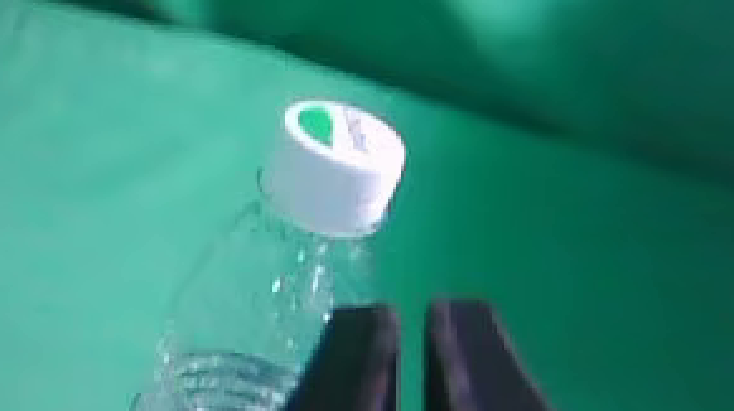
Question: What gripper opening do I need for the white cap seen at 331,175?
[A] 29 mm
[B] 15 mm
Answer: [A] 29 mm

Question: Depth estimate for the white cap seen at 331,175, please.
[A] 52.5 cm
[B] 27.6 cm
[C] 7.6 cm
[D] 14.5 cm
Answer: [B] 27.6 cm

